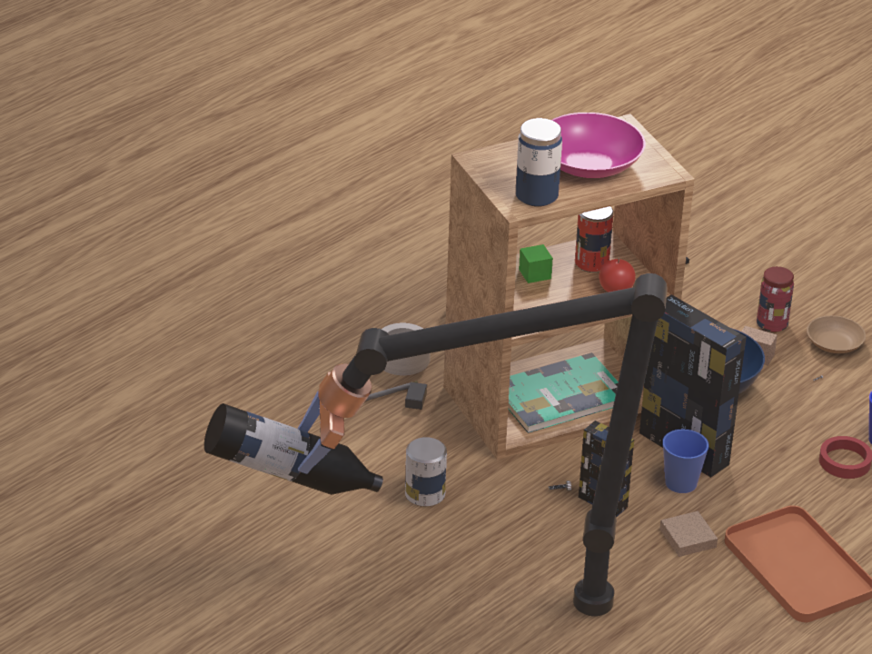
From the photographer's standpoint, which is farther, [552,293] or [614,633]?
[552,293]

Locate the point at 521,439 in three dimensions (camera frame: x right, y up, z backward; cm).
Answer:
(16.2, -21.2, -437.8)

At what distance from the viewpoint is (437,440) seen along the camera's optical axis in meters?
4.22

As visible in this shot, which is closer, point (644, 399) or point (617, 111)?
point (644, 399)

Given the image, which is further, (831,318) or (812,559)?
(831,318)

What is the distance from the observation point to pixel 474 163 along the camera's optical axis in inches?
164.95

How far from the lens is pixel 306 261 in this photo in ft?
15.95

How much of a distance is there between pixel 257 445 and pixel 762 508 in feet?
3.25

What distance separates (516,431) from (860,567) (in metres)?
0.70

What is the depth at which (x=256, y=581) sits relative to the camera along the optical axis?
4.07 m

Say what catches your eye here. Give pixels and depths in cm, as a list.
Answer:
- box (693, 381): 425.0 cm
- jar (775, 299): 464.6 cm

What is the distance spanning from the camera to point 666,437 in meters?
4.27

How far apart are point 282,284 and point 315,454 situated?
99.5cm

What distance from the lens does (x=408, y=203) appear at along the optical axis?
5050 mm

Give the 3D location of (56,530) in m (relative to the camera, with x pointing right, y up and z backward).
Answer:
(-0.681, -0.366, -4.164)

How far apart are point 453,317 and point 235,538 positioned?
0.60 metres

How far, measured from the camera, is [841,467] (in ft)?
14.19

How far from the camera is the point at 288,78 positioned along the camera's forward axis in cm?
546.4
